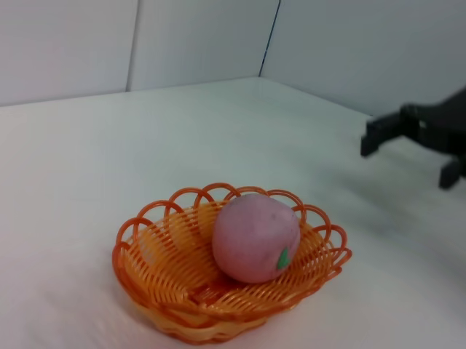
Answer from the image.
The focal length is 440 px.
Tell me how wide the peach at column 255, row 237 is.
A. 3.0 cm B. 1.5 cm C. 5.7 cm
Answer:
C
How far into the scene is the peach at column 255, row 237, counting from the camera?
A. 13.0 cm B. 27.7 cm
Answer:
B
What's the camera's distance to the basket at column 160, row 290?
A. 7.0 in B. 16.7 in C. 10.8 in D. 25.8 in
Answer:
C
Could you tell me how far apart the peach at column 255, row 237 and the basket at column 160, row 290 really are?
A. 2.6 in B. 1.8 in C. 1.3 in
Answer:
A
